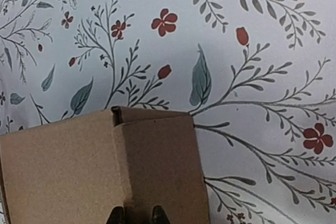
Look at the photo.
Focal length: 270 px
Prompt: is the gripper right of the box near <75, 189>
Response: yes

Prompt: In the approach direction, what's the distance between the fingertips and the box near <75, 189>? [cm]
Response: approximately 1.5 cm

